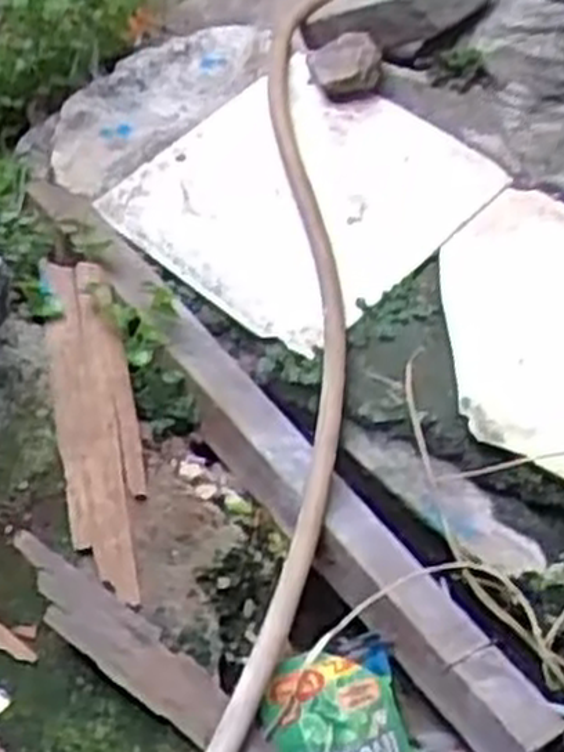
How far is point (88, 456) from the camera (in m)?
0.855
